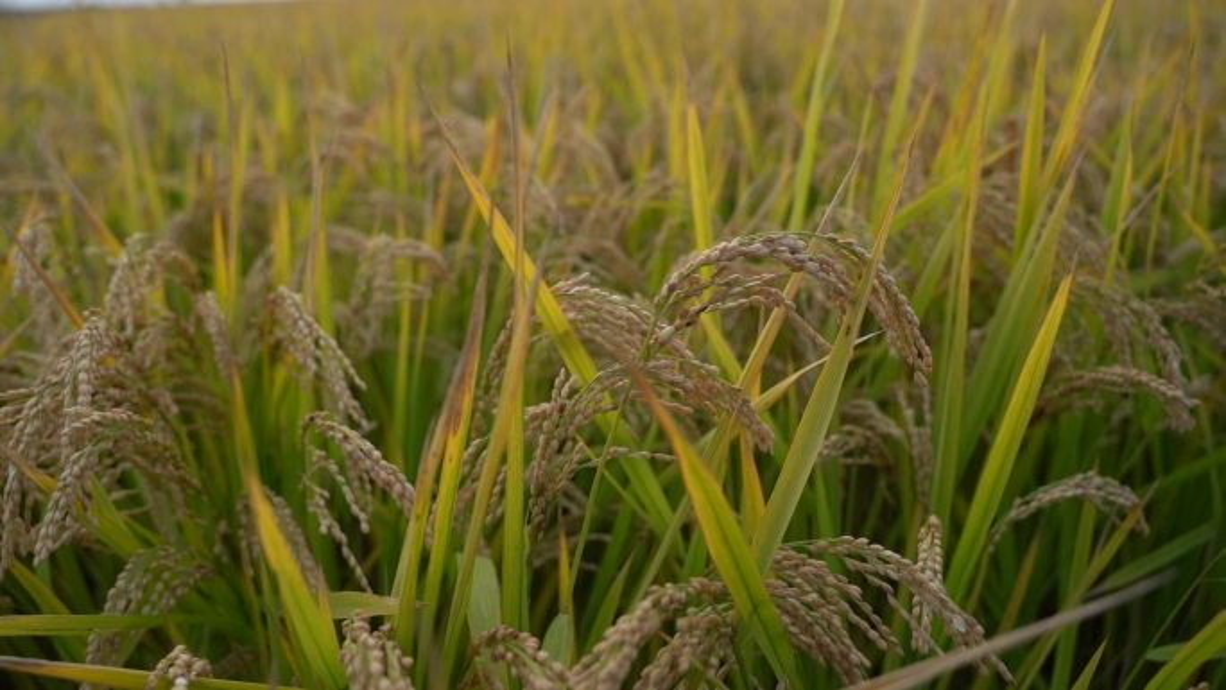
The clump of grain heads at <796, 258> appears at a camera distance of 0.621 m.
